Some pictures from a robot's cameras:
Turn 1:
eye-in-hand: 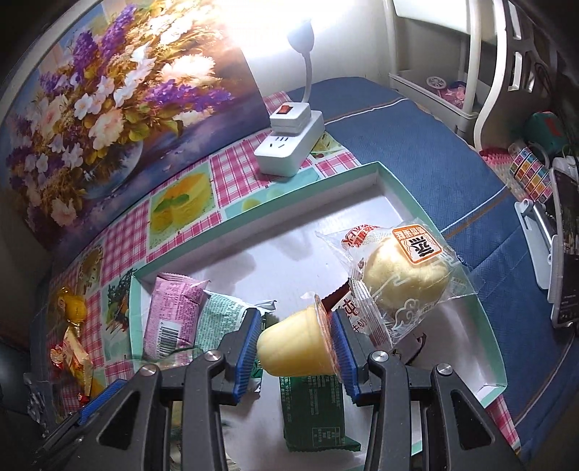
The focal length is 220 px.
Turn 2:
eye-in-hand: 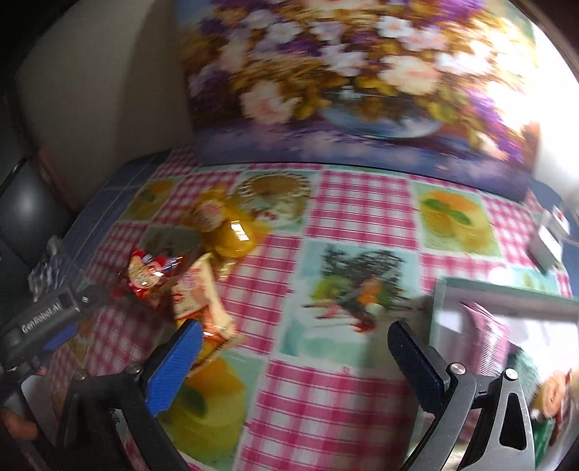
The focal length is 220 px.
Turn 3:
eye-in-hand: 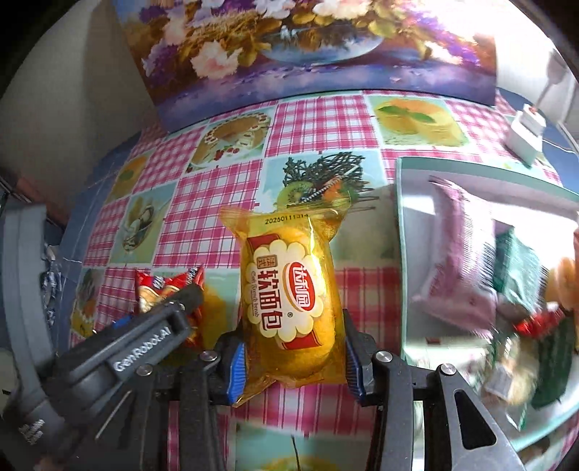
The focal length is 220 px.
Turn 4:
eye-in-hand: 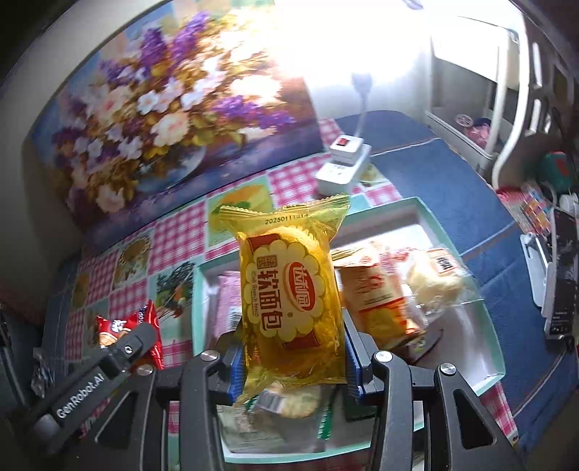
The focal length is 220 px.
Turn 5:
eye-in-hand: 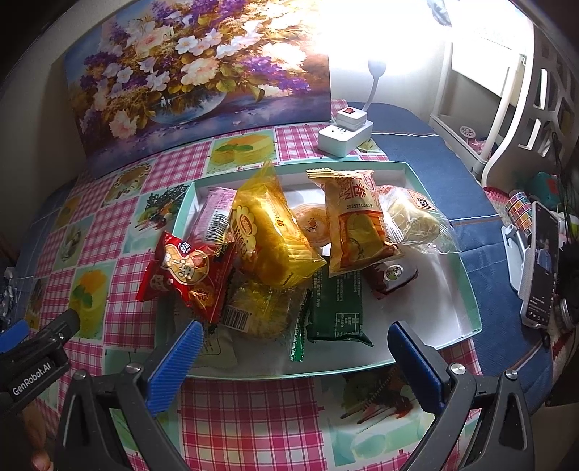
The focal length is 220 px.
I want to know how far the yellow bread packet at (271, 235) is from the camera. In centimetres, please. ~14.7 centimetres
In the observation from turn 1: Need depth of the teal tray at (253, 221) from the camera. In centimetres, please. ~20.8 centimetres
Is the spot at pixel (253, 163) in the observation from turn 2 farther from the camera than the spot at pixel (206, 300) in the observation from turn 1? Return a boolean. True
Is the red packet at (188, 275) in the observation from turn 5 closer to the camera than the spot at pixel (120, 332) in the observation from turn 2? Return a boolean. True
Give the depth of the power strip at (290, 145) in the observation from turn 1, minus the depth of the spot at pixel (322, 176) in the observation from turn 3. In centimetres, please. 3.1 centimetres
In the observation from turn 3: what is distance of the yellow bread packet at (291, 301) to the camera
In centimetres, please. ~9.1 centimetres
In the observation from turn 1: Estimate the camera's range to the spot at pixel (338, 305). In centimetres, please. ~14.6 centimetres
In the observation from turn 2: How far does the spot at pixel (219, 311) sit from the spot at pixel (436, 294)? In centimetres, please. ~17.5 centimetres
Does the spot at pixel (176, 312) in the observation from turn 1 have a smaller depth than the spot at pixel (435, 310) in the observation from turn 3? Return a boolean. False
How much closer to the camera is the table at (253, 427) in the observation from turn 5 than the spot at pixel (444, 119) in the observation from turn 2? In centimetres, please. 6.2 centimetres
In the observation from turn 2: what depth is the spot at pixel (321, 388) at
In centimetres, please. ~14.9 centimetres
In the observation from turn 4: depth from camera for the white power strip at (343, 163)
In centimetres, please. ~29.5 centimetres
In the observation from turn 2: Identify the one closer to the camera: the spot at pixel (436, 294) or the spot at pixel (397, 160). The spot at pixel (436, 294)
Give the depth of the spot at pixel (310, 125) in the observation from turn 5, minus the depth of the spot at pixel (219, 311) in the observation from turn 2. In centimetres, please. 20.8 centimetres
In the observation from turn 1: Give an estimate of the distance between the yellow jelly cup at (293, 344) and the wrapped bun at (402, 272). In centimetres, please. ~6.9 centimetres
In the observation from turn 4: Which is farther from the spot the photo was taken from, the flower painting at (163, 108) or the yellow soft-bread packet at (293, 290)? The flower painting
